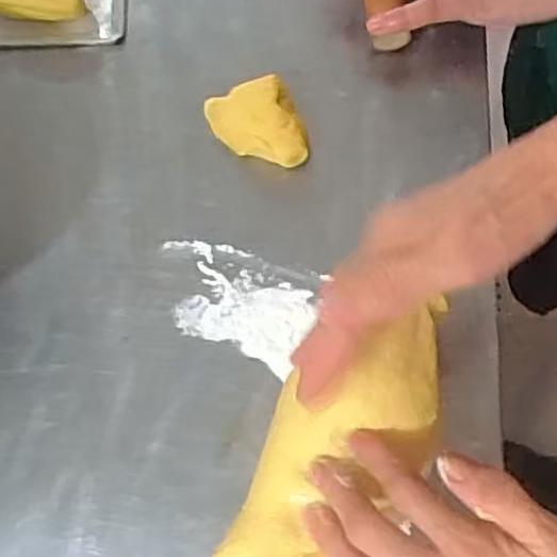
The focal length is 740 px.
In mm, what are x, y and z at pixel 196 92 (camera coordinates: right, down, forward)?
(-55, -126, 498)

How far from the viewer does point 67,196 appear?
1.545 ft

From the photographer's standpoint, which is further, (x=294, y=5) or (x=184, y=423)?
(x=294, y=5)

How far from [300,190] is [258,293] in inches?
2.90

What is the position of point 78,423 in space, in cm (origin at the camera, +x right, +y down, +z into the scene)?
(-11.2, 8.1, 42.8)

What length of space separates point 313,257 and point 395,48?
157 mm

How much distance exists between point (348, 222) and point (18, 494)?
0.24 metres

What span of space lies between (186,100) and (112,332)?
0.16 meters

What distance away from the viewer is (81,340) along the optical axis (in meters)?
0.45

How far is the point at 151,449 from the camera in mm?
420

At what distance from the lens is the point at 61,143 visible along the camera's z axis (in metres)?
0.48

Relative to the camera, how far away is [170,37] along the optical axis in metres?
0.51

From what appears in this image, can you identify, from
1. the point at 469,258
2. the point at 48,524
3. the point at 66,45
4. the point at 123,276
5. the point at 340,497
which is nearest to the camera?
the point at 469,258

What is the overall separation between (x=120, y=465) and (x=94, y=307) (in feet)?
0.31

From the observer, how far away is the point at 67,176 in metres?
0.47

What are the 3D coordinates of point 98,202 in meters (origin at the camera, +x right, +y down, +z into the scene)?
(-0.113, -0.048, 0.472)

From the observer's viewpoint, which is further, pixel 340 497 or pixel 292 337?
pixel 292 337

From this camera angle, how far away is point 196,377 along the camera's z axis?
1.430 ft

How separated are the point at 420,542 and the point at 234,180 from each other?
25.2 cm

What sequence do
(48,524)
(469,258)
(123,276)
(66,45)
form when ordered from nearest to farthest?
(469,258)
(48,524)
(123,276)
(66,45)

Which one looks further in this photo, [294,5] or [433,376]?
[294,5]

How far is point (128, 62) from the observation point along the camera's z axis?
50.3 centimetres

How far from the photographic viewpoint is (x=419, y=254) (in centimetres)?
28.3
